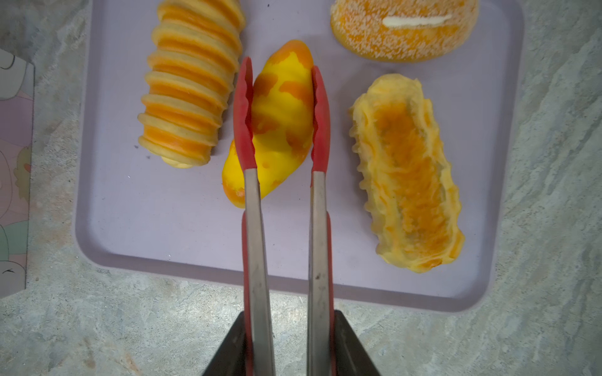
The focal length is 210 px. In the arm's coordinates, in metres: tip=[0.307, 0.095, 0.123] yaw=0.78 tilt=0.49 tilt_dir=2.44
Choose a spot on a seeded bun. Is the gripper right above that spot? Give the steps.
Seeded bun: at (403, 29)
Going straight down, the gripper lands at: (293, 262)
Error right in the picture ≈ 0.081 m
Error up in the picture ≈ 0.169 m
Picture right, in the arm's axes = (cos(yaw), sin(yaw)) = (cos(0.78), sin(0.78)) = (0.711, 0.703)
Picture up, in the arm's axes = (-sin(yaw), cos(yaw)) = (-0.703, 0.711)
Move = error right × picture right + error up × picture up = 0.081 × (0.711, 0.703) + 0.169 × (-0.703, 0.711) = (-0.061, 0.177) m
Goal = tip + move = (0.307, 0.095) + (-0.061, 0.177) = (0.246, 0.272) m
Length of the move = √((-0.061)² + 0.177²) = 0.187 m
Lined up (within 0.02 m)? 0.187 ≥ 0.02, so no
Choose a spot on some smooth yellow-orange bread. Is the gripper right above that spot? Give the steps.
Smooth yellow-orange bread: at (283, 124)
Going straight down, the gripper lands at: (293, 262)
Error right in the picture ≈ -0.004 m
Error up in the picture ≈ 0.100 m
Picture right, in the arm's axes = (cos(yaw), sin(yaw)) = (cos(0.78), sin(0.78)) = (0.711, 0.703)
Picture up, in the arm's axes = (-sin(yaw), cos(yaw)) = (-0.703, 0.711)
Move = error right × picture right + error up × picture up = -0.004 × (0.711, 0.703) + 0.100 × (-0.703, 0.711) = (-0.073, 0.068) m
Goal = tip + move = (0.307, 0.095) + (-0.073, 0.068) = (0.234, 0.163) m
Length of the move = √((-0.073)² + 0.068²) = 0.100 m
Lined up (within 0.02 m)? 0.100 ≥ 0.02, so no
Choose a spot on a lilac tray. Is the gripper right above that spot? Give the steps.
Lilac tray: at (163, 221)
Going straight down, the gripper lands at: (293, 262)
Error right in the picture ≈ -0.124 m
Error up in the picture ≈ 0.037 m
Picture right, in the arm's axes = (cos(yaw), sin(yaw)) = (cos(0.78), sin(0.78)) = (0.711, 0.703)
Picture up, in the arm's axes = (-sin(yaw), cos(yaw)) = (-0.703, 0.711)
Move = error right × picture right + error up × picture up = -0.124 × (0.711, 0.703) + 0.037 × (-0.703, 0.711) = (-0.114, -0.061) m
Goal = tip + move = (0.307, 0.095) + (-0.114, -0.061) = (0.193, 0.034) m
Length of the move = √((-0.114)² + (-0.061)²) = 0.129 m
Lined up (within 0.02 m)? 0.129 ≥ 0.02, so no
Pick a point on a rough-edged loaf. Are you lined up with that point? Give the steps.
Rough-edged loaf: at (410, 182)
Going straight down, the gripper lands at: (293, 262)
Error right in the picture ≈ 0.087 m
Error up in the picture ≈ 0.066 m
Picture right, in the arm's axes = (cos(yaw), sin(yaw)) = (cos(0.78), sin(0.78)) = (0.711, 0.703)
Picture up, in the arm's axes = (-sin(yaw), cos(yaw)) = (-0.703, 0.711)
Move = error right × picture right + error up × picture up = 0.087 × (0.711, 0.703) + 0.066 × (-0.703, 0.711) = (0.015, 0.108) m
Goal = tip + move = (0.307, 0.095) + (0.015, 0.108) = (0.322, 0.203) m
Length of the move = √(0.015² + 0.108²) = 0.109 m
Lined up (within 0.02 m)? 0.109 ≥ 0.02, so no
